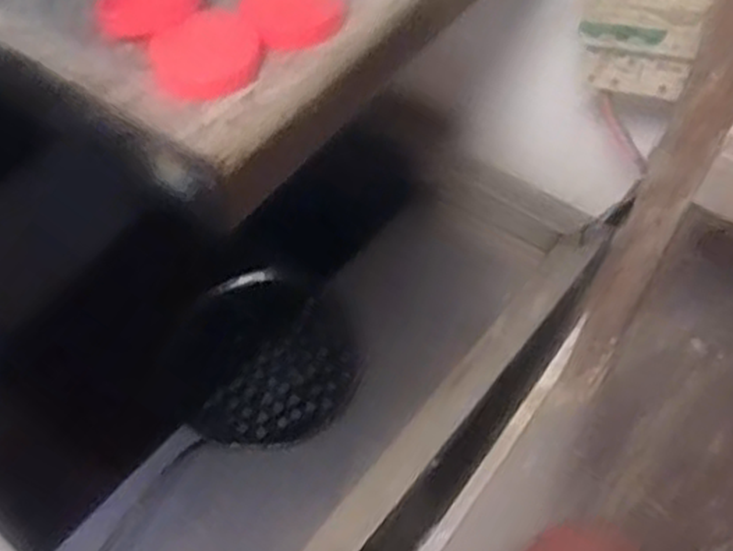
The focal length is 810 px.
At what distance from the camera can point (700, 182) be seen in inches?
20.30

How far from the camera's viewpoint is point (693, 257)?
2.814 feet

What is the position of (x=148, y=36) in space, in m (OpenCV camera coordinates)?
(-0.139, -0.152, 0.501)

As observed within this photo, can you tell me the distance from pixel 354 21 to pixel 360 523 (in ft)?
1.435

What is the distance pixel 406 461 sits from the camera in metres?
0.770

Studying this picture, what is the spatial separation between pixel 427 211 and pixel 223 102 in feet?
1.759

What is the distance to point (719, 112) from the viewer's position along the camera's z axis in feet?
1.558

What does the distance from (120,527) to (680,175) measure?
22.36 inches

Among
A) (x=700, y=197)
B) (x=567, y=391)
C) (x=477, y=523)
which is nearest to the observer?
(x=700, y=197)

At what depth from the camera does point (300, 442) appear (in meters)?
0.828

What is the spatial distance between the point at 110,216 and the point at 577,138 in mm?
1247

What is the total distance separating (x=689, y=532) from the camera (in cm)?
69.1

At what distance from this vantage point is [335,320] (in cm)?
93.5

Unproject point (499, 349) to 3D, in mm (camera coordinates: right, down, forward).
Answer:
(135, 75, 849)

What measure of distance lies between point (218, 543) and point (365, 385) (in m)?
0.225

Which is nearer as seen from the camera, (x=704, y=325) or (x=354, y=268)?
(x=704, y=325)

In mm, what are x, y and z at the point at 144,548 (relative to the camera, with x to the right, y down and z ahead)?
(-203, 249, 740)

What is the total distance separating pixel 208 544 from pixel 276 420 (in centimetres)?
14.9

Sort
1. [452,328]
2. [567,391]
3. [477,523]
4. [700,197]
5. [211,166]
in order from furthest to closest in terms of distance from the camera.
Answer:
[452,328], [567,391], [477,523], [700,197], [211,166]

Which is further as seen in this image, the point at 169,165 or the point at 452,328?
the point at 452,328

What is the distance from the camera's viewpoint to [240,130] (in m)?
0.474

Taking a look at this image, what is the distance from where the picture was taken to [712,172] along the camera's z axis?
1.659 ft
